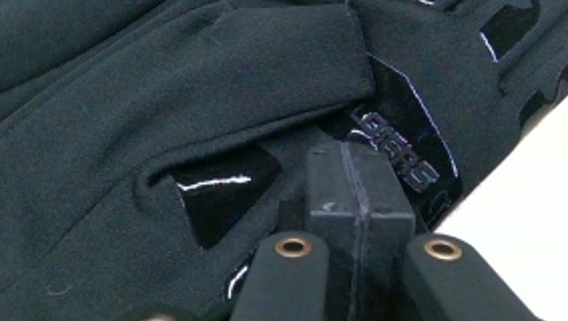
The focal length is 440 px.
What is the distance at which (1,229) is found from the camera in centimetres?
12.2

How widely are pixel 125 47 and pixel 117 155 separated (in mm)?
39

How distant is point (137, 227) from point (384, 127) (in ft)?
0.238

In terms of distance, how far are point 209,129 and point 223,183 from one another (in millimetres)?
17

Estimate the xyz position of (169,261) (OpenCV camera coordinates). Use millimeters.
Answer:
(-29, 26, 113)

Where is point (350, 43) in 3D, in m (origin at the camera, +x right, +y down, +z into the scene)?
(0.021, -0.036, 0.133)

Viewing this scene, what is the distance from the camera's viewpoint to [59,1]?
152 mm

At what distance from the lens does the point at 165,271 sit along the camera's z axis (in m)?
0.112

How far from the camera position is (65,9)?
0.150 m

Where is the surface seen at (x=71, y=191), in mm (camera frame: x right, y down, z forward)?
(-59, 9, 124)

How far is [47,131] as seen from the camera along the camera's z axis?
13.1 centimetres

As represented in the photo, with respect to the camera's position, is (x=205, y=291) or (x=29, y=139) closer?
(x=205, y=291)

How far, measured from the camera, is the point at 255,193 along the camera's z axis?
0.120 m

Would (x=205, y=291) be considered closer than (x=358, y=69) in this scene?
Yes

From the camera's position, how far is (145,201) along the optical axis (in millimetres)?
120

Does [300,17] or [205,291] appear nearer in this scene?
[205,291]

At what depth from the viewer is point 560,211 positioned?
4.46 inches

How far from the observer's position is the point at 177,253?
0.372 feet

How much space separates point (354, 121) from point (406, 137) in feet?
0.052

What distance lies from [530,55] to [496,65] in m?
0.011

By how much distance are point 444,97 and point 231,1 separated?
7.8 cm
